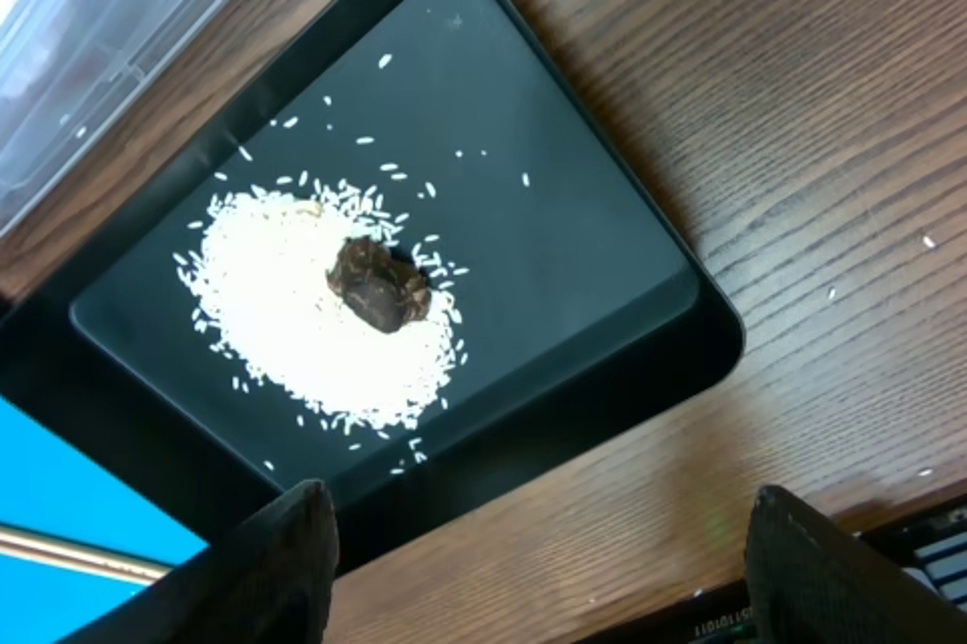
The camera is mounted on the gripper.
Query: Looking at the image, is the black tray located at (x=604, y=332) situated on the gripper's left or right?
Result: Right.
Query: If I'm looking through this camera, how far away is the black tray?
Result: 29.0 cm.
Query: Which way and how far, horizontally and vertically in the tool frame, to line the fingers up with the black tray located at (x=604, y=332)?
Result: Right 2.9 cm; down 7.0 cm.
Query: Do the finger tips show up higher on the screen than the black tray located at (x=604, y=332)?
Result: No.
